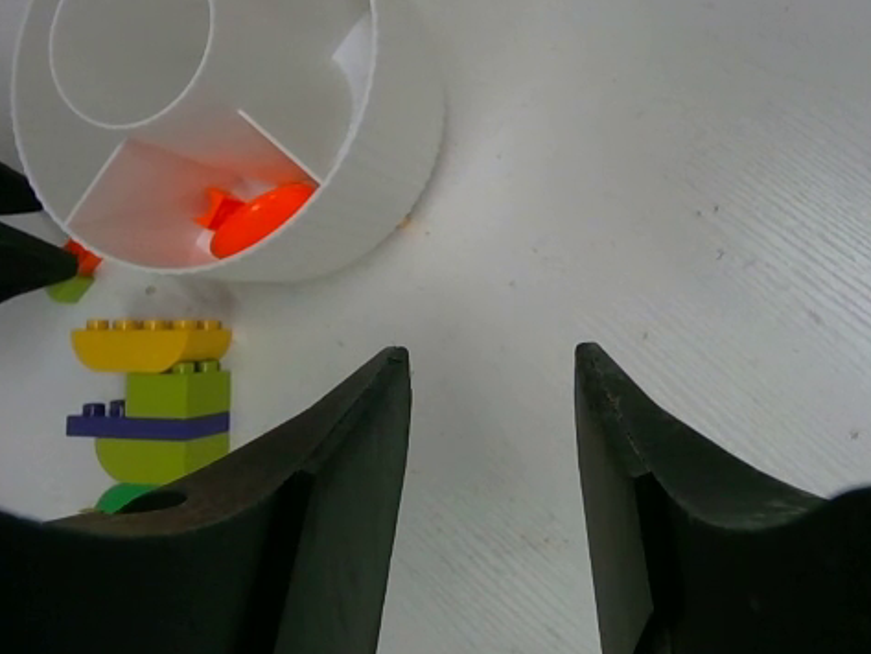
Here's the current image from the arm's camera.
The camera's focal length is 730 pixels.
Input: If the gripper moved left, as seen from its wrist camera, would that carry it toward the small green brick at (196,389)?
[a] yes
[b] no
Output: a
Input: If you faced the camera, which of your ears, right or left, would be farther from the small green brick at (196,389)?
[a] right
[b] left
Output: b
